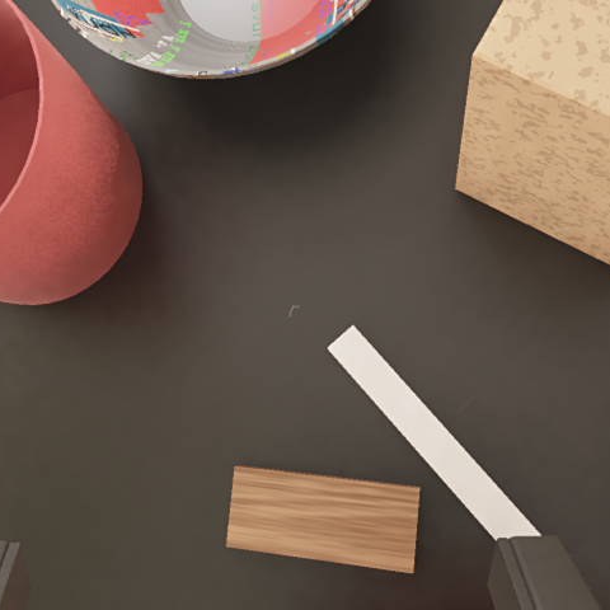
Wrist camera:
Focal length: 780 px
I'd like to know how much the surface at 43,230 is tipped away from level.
87 degrees
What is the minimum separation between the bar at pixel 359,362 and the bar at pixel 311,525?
0.7 cm
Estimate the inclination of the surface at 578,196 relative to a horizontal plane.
90 degrees
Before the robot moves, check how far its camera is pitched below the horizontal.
78 degrees
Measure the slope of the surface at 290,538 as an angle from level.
0 degrees
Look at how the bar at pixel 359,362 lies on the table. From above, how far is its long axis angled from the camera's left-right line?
49 degrees
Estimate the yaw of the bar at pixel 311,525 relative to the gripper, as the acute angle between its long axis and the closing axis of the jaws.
6 degrees
